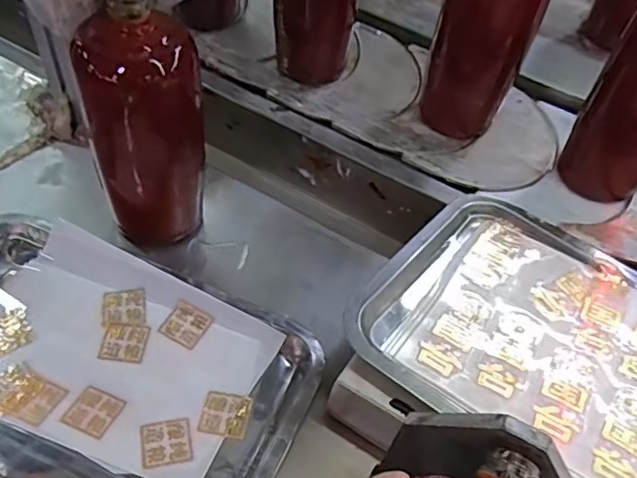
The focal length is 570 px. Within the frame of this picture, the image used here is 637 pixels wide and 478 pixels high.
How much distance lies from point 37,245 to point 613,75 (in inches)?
19.18

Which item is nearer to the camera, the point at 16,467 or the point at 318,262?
the point at 16,467

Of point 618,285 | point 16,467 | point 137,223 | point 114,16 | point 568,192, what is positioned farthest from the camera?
point 568,192

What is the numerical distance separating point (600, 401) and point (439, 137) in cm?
30.3

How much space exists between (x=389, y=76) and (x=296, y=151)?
152mm

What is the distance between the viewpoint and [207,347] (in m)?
0.411

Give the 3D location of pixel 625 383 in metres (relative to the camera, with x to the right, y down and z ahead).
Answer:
(0.206, 0.099, 0.378)

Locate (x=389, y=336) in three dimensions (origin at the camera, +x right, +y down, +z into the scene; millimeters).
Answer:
(47, 67, 374)

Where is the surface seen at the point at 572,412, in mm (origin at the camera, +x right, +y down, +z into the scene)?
(161, 112, 354)

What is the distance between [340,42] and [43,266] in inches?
14.14

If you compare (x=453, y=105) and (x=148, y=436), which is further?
(x=453, y=105)

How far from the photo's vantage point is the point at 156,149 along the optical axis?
17.17 inches

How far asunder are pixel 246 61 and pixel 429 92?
0.197m

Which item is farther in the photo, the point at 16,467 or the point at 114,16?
the point at 114,16

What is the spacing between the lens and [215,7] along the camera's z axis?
0.658 metres

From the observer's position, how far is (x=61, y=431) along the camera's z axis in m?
0.352

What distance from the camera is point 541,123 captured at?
1.992 ft

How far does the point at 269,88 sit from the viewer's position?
0.597 meters

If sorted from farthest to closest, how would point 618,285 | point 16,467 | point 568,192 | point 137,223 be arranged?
point 568,192 > point 137,223 > point 618,285 > point 16,467

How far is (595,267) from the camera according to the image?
43.9cm

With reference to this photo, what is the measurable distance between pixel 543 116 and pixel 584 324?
277 mm

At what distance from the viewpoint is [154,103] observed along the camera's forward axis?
16.05 inches

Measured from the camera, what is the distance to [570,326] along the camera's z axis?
0.406m
